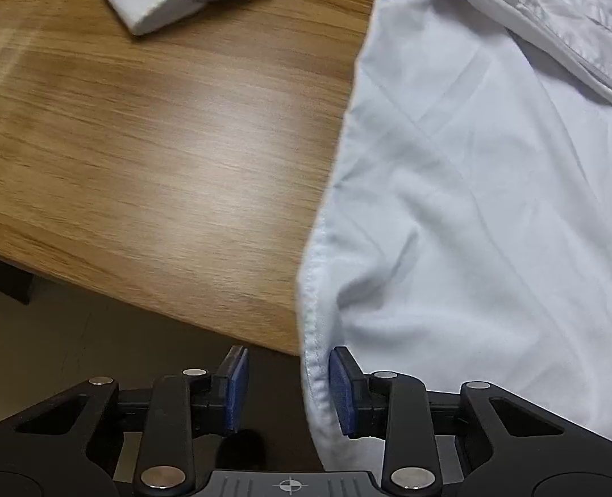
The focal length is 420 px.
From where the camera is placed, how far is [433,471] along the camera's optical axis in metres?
0.063

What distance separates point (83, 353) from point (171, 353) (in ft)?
0.634

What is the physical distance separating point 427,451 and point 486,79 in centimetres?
23.6

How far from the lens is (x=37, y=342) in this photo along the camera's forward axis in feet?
2.539

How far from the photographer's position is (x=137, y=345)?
32.46 inches

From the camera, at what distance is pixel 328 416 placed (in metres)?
0.137

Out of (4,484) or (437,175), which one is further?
(437,175)

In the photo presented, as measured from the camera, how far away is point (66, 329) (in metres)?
0.800

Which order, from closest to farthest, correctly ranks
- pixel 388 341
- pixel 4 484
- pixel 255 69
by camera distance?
pixel 4 484 < pixel 388 341 < pixel 255 69

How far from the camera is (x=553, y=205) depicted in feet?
0.686

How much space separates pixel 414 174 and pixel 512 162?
6.8 cm

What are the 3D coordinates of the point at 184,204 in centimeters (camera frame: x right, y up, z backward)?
(-5.2, 1.9, -18.1)

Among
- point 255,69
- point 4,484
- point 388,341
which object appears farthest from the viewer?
point 255,69

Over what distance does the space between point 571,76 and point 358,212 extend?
222mm

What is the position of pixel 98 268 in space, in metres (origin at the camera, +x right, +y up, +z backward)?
(-0.086, -0.008, -0.164)

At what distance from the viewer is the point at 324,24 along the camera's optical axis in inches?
9.25

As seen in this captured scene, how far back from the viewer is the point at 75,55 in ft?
0.656

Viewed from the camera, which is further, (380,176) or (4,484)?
(380,176)

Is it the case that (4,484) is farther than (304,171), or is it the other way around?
(304,171)

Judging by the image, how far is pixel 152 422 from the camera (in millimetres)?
76

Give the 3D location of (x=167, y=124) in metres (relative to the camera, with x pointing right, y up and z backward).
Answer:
(-0.066, 0.060, -0.193)

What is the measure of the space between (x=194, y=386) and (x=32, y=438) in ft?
0.145

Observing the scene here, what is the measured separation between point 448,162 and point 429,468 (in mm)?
162
